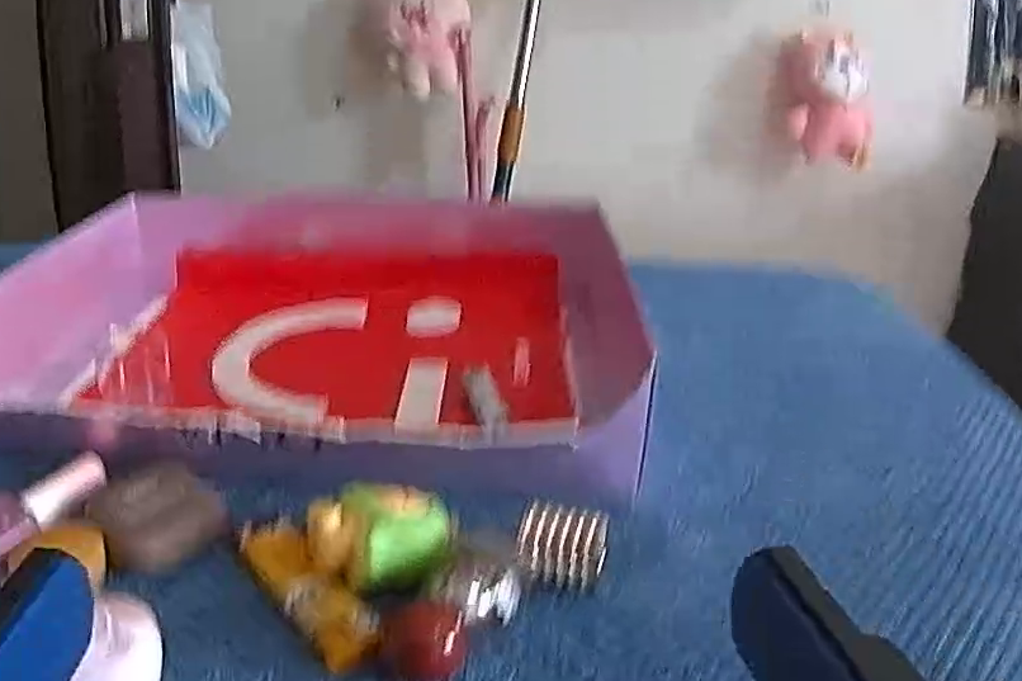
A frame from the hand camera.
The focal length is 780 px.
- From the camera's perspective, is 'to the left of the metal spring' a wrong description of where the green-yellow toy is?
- no
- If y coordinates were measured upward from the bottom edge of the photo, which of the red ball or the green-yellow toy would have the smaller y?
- the red ball
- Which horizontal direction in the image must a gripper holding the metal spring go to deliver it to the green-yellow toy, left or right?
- left
